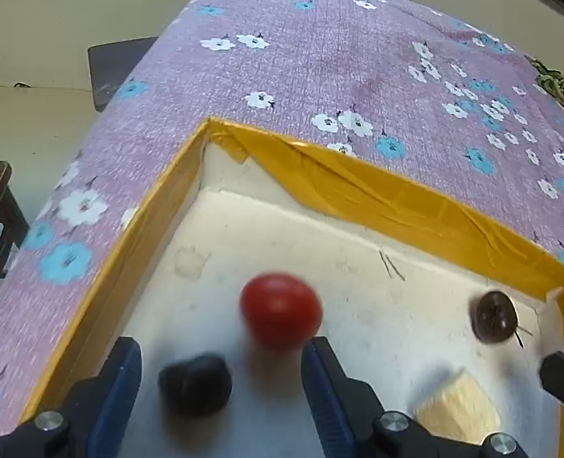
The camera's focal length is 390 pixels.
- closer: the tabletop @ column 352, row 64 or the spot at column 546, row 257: The spot at column 546, row 257.
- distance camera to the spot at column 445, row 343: 174 millimetres.
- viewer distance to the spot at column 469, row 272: 197 millimetres.
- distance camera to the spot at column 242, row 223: 185 millimetres.
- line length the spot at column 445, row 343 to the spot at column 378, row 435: 115 millimetres.
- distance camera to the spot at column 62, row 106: 1288 millimetres.
